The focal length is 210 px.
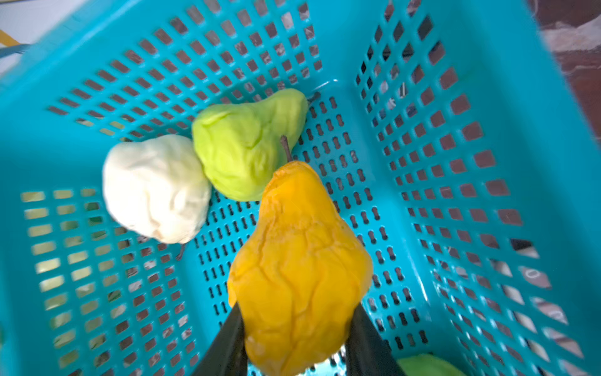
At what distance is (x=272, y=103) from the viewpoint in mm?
142

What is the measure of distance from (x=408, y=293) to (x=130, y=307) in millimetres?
209

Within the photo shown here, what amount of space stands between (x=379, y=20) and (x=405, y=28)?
0.88 inches

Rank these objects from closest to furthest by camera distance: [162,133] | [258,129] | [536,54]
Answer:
[536,54] → [258,129] → [162,133]

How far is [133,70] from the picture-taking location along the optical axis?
0.124m

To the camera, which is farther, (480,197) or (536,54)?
(480,197)

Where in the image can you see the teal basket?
[455,163]

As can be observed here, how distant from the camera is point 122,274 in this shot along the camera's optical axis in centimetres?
15.8

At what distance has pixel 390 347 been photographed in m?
0.162

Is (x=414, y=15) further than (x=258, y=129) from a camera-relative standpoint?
No

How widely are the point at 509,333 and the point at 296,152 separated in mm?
160

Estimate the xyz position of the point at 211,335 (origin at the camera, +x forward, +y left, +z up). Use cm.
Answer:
(19.4, 7.7, -12.8)

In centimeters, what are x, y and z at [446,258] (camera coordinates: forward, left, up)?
(12.6, -9.0, -4.1)

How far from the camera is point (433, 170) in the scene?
0.111 meters

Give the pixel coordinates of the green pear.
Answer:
(240, 146)

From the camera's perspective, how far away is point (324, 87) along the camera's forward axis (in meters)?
0.174

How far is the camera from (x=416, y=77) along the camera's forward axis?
10.7 cm

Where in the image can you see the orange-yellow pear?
(299, 254)

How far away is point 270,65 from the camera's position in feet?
0.474

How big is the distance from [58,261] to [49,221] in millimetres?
26
